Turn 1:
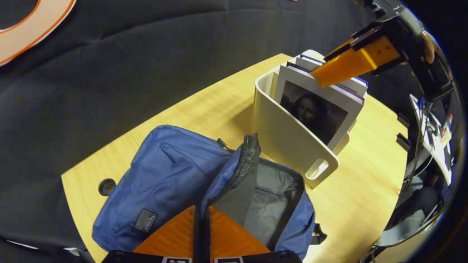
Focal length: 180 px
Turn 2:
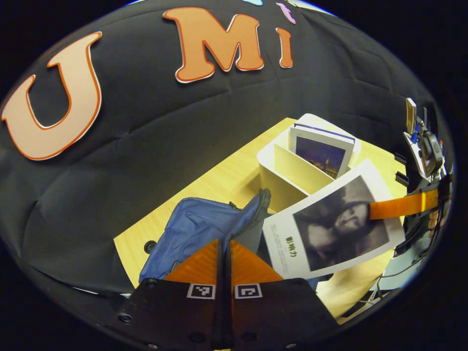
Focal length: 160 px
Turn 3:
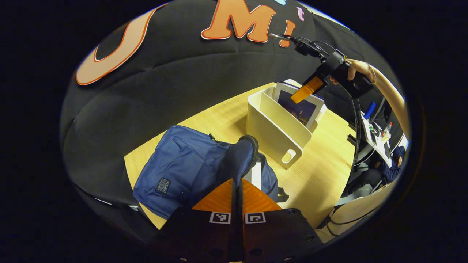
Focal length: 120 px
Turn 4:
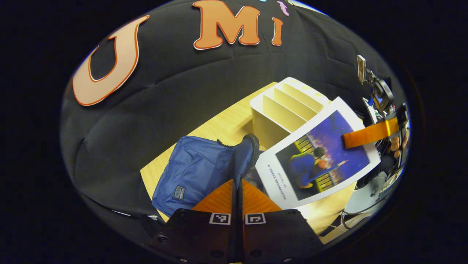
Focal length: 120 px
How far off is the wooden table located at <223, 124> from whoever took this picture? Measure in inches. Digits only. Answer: 21.5
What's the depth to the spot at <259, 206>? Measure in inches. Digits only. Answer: 3.1
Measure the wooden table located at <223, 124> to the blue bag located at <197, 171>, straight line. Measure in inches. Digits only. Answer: 11.8
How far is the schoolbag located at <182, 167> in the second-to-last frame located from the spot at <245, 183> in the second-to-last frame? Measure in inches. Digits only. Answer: 9.2
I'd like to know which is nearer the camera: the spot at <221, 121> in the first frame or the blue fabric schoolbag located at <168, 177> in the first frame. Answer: blue fabric schoolbag located at <168, 177> in the first frame
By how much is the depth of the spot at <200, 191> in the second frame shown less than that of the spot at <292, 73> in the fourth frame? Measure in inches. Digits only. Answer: 11.2
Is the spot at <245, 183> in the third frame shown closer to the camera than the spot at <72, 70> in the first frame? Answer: yes
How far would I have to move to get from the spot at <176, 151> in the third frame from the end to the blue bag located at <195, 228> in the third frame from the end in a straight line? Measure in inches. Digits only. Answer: 9.6
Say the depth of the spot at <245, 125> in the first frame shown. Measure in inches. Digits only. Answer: 20.1
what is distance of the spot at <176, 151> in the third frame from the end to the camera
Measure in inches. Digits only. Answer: 16.4
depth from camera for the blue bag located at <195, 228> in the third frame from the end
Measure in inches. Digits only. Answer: 13.4
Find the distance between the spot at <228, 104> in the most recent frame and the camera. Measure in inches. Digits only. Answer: 22.7
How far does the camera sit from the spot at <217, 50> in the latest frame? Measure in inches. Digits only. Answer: 12.7
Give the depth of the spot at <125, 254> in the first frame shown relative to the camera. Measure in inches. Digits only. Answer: 2.2
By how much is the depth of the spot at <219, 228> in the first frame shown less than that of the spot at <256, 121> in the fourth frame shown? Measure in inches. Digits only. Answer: 11.1
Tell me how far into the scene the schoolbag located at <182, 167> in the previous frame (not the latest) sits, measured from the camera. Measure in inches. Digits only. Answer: 11.5
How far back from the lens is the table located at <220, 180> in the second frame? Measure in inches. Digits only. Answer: 22.2
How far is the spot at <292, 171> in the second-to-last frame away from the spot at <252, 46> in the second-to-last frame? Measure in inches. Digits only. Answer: 23.5
